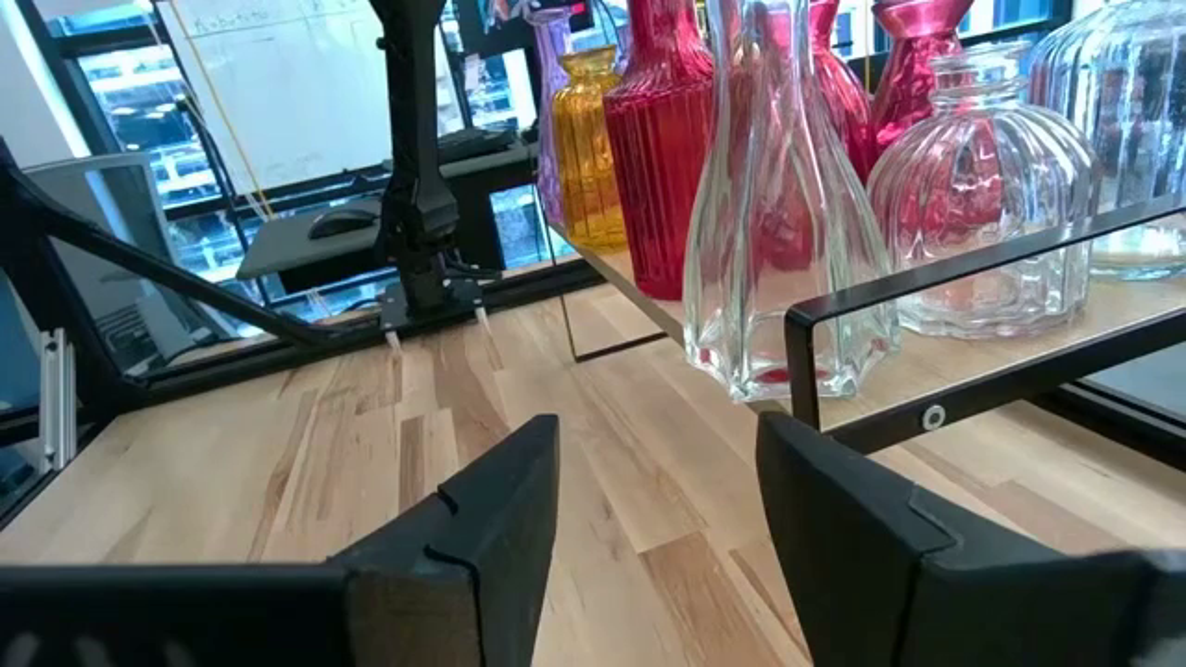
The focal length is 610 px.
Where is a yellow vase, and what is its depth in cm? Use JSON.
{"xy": [595, 225], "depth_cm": 36.5}
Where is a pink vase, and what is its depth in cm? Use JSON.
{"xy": [899, 100], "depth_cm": 25.8}
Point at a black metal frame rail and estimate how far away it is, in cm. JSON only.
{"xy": [1023, 380], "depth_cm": 16.7}
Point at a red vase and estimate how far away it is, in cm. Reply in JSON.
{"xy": [660, 99], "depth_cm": 23.4}
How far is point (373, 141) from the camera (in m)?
3.241
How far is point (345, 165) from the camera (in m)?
3.244
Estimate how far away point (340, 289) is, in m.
1.079
